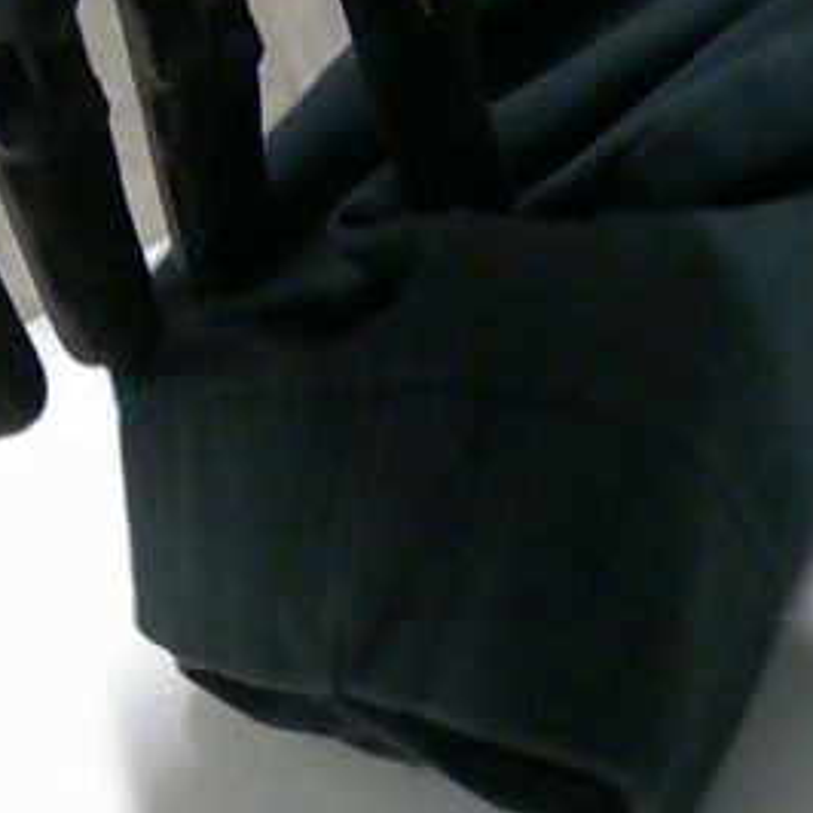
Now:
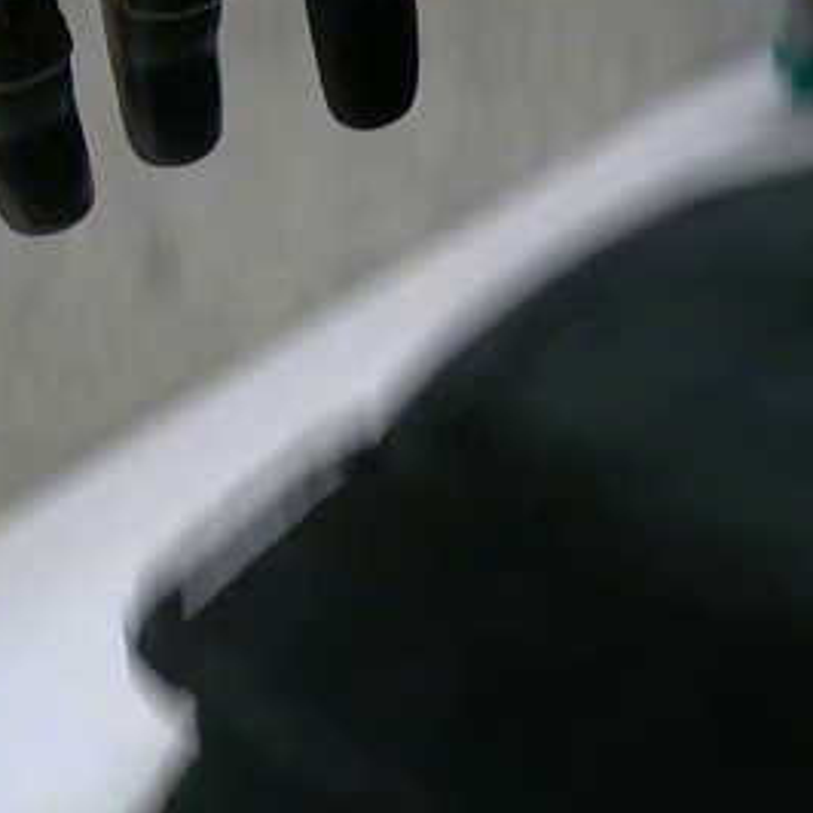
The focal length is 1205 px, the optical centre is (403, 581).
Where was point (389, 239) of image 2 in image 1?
out of view
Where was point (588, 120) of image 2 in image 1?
out of view
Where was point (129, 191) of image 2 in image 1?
out of view
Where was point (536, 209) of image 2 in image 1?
out of view
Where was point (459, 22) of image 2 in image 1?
out of view
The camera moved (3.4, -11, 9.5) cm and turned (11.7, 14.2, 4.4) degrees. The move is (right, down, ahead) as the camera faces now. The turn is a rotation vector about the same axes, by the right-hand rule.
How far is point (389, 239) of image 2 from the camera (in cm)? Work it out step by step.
Same point in image 1: out of view, so can't triangulate
Depth ≈ 72.3 cm
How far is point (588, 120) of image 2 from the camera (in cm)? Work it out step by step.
Same point in image 1: out of view, so can't triangulate
Depth ≈ 79.6 cm
